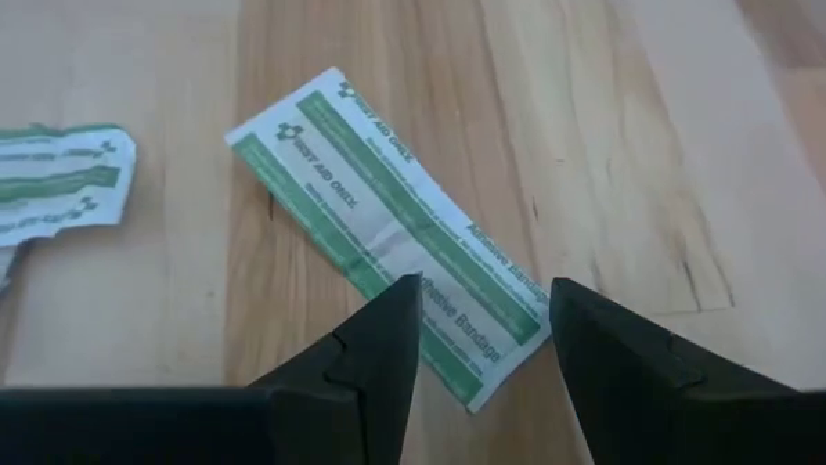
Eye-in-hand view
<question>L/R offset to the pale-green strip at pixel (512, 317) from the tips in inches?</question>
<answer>0.2in right</answer>
